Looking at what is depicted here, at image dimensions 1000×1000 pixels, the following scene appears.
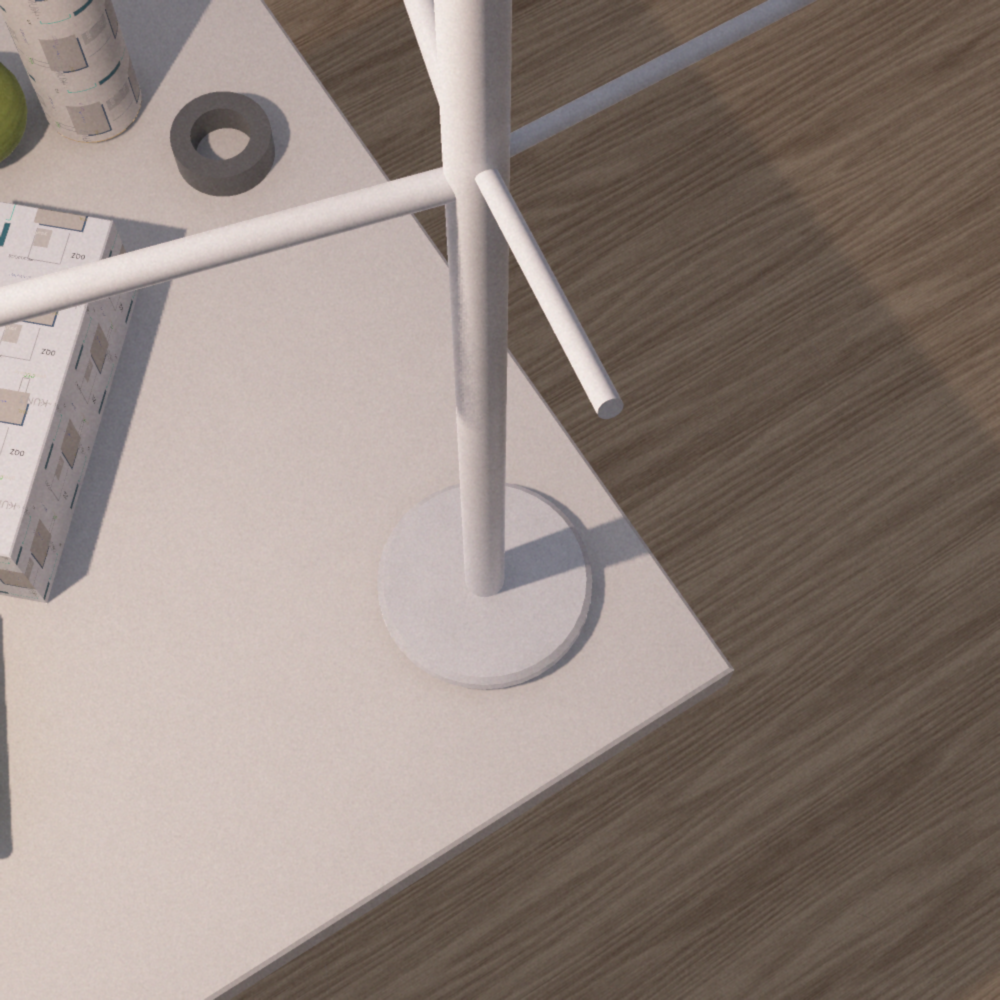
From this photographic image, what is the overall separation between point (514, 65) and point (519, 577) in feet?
4.105

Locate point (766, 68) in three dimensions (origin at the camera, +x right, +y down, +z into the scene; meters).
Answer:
(0.302, -0.489, 1.970)

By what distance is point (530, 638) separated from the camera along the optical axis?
82.7 cm

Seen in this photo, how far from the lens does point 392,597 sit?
83.4 centimetres

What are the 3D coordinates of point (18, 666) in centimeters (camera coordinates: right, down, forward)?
(-23.2, 8.0, 83.6)

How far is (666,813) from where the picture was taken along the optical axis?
1.666m

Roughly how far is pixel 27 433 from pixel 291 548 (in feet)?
0.456

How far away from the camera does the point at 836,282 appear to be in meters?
1.872

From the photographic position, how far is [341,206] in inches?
19.12

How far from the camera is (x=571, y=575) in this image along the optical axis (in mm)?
838

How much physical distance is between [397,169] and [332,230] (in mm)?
1465

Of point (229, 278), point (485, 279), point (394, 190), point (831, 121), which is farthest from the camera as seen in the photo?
point (831, 121)

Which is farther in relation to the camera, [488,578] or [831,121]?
[831,121]

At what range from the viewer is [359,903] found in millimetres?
797

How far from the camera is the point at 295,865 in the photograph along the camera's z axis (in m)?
0.802

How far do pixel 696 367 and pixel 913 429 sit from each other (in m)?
0.234

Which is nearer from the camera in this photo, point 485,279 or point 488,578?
point 485,279

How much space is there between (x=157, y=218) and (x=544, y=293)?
20.69 inches

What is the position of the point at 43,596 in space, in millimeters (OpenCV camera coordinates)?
(-221, 47, 839)

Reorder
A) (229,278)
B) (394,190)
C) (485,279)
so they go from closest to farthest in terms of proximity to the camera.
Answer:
(394,190)
(485,279)
(229,278)

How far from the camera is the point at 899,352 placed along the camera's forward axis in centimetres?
184.3

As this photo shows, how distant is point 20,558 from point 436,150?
3.992 feet
